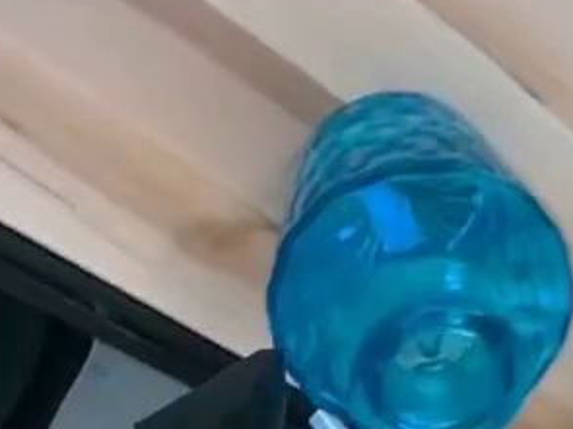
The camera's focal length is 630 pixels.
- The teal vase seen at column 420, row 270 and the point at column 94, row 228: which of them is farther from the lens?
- the point at column 94, row 228
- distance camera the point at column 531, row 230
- 11.3 cm
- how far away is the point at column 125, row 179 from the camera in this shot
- 20.9 cm
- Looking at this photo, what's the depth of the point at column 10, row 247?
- 21.7 cm
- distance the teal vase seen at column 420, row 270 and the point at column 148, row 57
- 11.9 cm
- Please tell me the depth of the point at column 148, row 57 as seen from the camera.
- 19.5 cm
